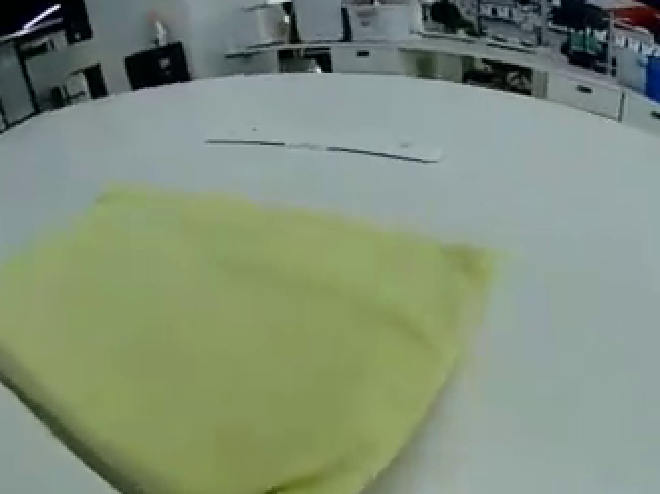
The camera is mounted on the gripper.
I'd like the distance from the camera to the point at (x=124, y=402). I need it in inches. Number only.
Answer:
6.6
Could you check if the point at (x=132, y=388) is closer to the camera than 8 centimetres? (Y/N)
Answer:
N
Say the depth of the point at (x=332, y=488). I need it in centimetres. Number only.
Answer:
12.5
